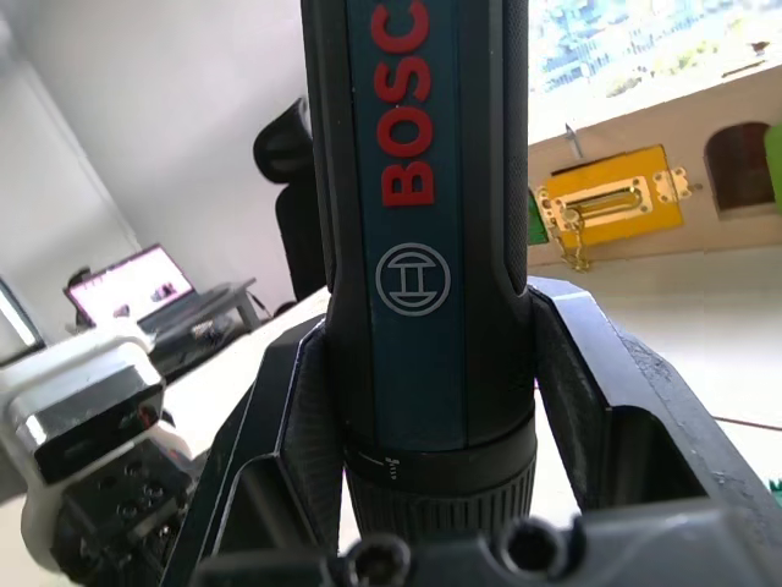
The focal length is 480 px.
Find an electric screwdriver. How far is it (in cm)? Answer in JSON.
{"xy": [417, 82], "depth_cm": 6.5}
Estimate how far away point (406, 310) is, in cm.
7.3
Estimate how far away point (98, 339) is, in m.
0.17
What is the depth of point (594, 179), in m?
0.41
